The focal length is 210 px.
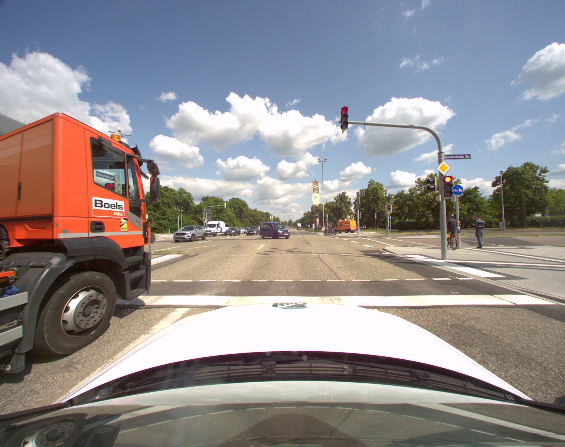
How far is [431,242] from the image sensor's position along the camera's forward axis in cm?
1463

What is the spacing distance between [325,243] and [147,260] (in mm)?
12582

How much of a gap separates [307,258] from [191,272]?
15.4 feet

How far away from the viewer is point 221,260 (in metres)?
8.75

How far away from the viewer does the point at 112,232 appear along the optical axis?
313 cm

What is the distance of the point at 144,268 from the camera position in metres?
3.83

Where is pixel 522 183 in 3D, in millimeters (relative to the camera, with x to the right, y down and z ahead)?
(33431, -5395, 29921)

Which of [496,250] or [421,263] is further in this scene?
[496,250]

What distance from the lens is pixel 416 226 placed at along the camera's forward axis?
40556 mm

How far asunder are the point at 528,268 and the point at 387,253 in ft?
15.0

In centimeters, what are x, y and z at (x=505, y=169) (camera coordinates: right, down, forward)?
(3156, -742, 3046)

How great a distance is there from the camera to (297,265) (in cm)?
764

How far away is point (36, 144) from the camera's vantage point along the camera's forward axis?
2350 millimetres

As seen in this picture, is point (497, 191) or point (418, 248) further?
point (497, 191)

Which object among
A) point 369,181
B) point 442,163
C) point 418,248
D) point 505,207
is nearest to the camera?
point 442,163

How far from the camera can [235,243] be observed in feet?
57.8

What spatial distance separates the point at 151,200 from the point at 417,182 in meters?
43.8

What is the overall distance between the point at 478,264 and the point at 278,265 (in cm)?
684

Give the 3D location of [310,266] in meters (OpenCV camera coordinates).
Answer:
(0.86, 1.55, 7.47)

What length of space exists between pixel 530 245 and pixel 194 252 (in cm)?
1872

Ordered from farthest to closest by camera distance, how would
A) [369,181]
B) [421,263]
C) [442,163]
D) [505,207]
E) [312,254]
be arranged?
[369,181]
[505,207]
[312,254]
[442,163]
[421,263]

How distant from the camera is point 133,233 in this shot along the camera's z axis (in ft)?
11.9
